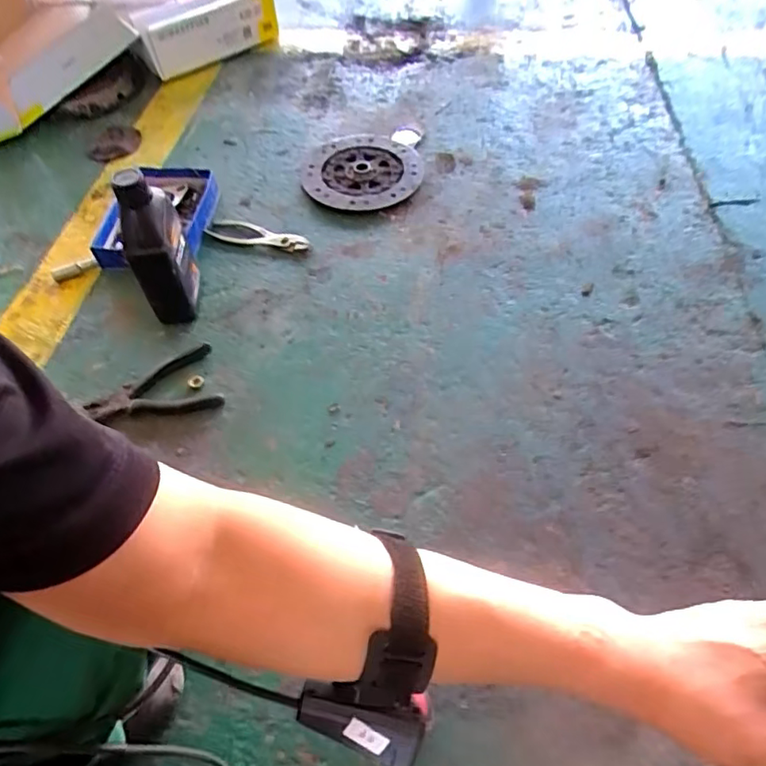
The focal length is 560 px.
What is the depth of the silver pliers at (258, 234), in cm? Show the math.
Opposite edges: (207, 227), (310, 247)
Real size parallel to the image plane: about 17.8 cm
Apparent size = sqrt((310 - 207)^2 + (247 - 227)^2) = 105 px
Depth = focal length * real size / apparent size = 560 * 17.8 / 105 = 94.9 cm
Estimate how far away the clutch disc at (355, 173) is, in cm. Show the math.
Opposite edges: (301, 173), (424, 173)
Real size parallel to the image plane: about 22.8 cm
Apparent size = 424 - 301 = 123 px
Depth = focal length * real size / apparent size = 560 * 22.8 / 123 = 103.8 cm
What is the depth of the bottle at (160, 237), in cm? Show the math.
Opposite edges: (127, 169), (183, 323)
Real size parallel to the image plane: about 23.4 cm
Apparent size = sqrt((183 - 127)^2 + (323 - 169)^2) = 164 px
Depth = focal length * real size / apparent size = 560 * 23.4 / 164 = 79.9 cm
